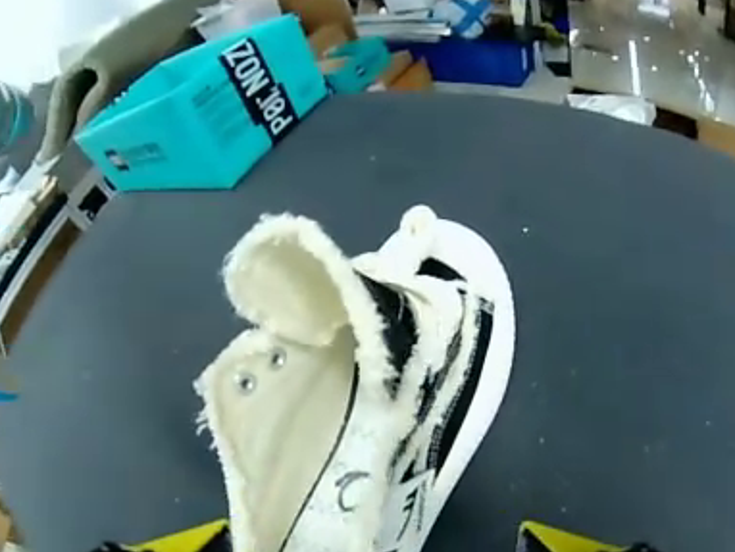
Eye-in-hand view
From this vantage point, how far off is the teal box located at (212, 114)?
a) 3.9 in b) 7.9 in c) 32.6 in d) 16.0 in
d
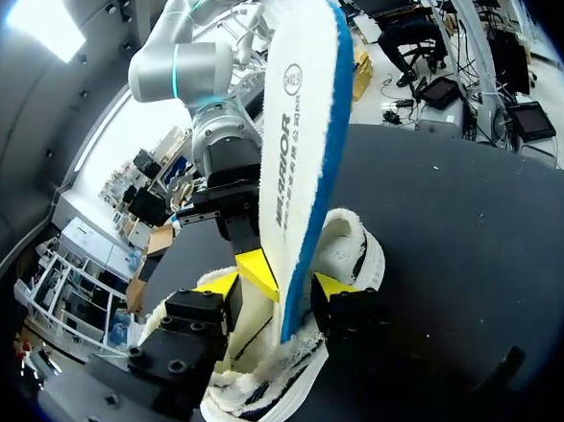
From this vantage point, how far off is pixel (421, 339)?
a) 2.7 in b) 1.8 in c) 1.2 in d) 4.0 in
d
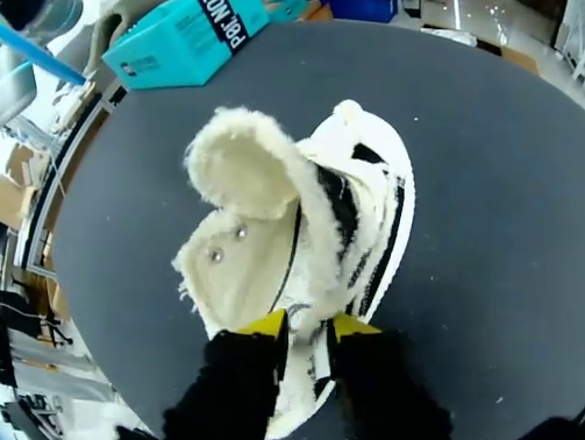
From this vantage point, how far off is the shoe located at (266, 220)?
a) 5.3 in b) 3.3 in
a
